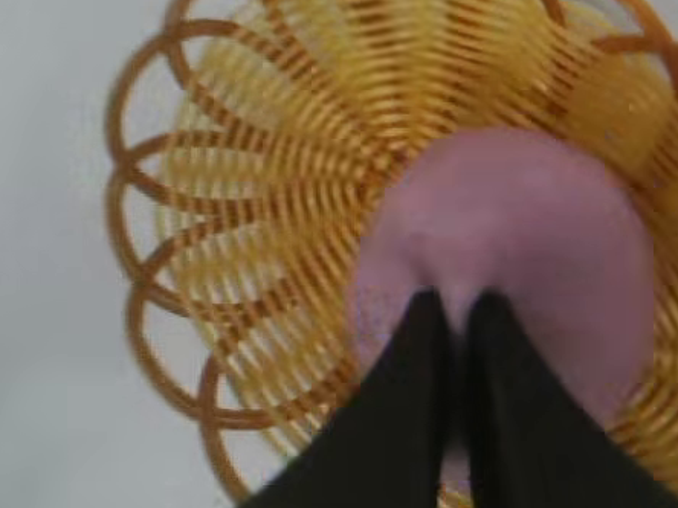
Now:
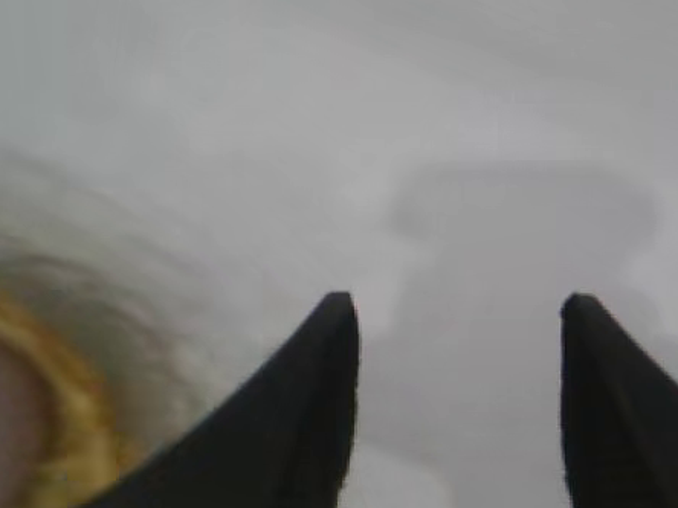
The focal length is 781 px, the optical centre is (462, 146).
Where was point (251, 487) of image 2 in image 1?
on the gripper
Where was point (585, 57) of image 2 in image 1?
out of view
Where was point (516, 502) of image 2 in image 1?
out of view
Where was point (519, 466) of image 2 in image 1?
out of view
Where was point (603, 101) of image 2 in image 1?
out of view
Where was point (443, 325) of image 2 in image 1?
out of view
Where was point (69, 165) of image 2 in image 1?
out of view
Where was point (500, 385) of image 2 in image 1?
out of view
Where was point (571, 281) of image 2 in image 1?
out of view
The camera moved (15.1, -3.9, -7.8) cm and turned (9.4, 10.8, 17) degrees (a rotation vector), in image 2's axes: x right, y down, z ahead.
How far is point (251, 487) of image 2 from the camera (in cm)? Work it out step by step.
In image 1: it moves with the camera, so can't triangulate
Estimated depth ≈ 7.1 cm
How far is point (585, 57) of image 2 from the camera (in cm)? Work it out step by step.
In image 1: out of view, so can't triangulate
Estimated depth ≈ 28.0 cm
